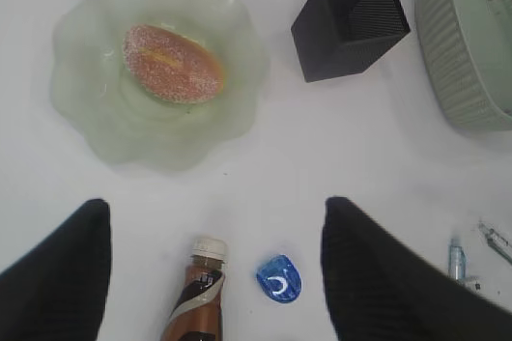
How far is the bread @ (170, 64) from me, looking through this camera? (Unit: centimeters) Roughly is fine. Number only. 47
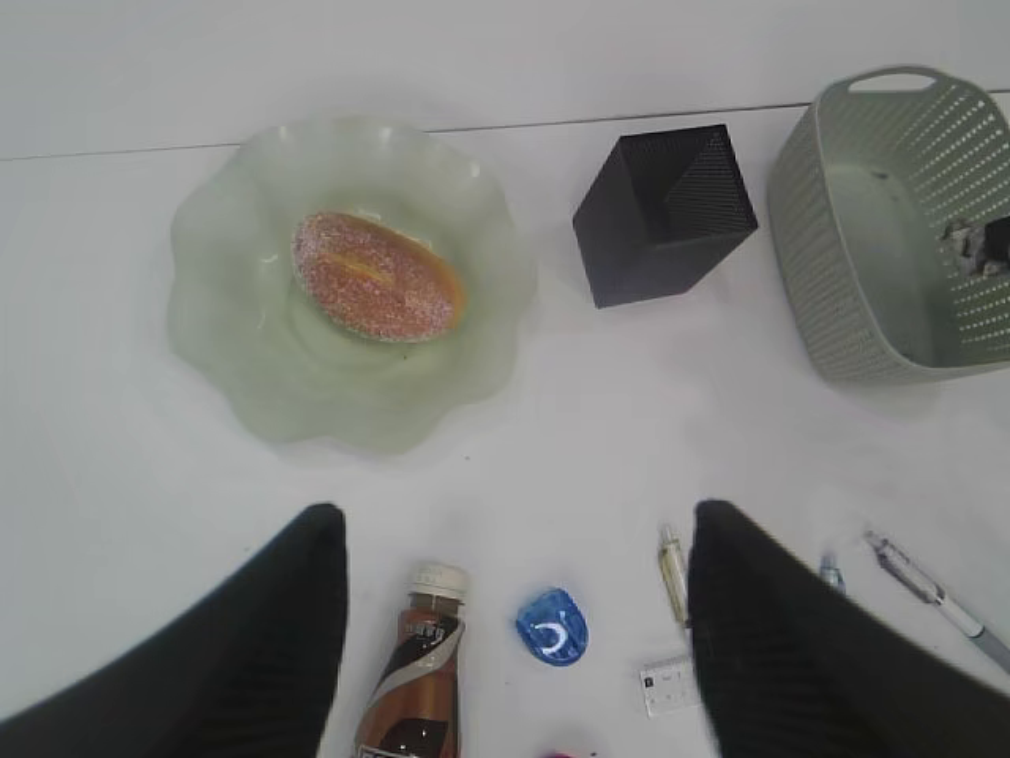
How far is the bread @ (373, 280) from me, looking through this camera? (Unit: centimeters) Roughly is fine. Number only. 46
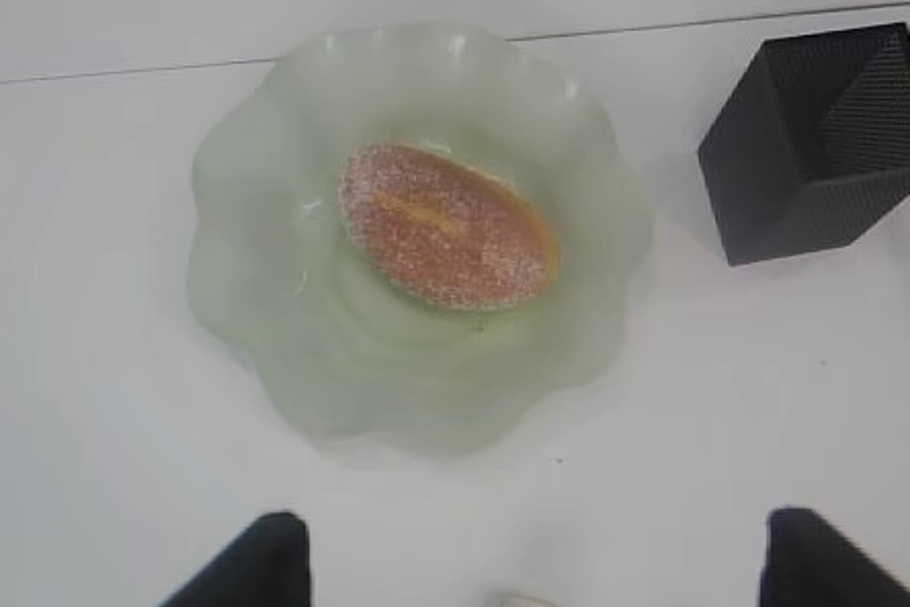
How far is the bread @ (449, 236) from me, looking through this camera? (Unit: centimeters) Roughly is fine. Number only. 47
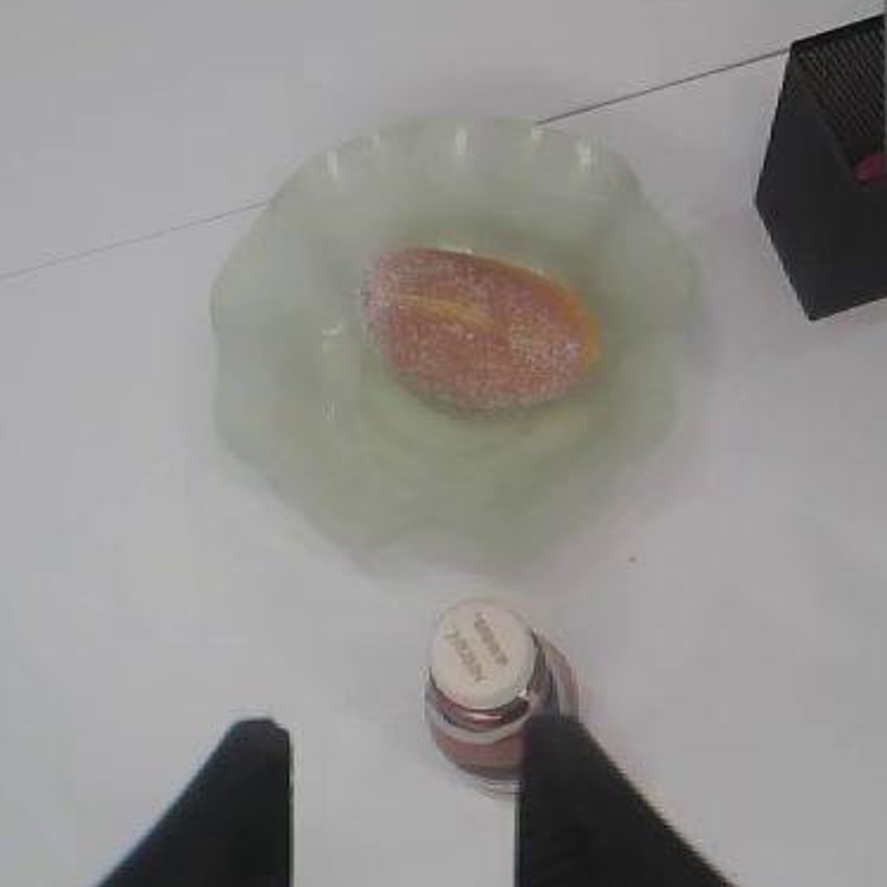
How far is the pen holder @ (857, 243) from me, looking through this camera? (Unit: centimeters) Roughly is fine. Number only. 48
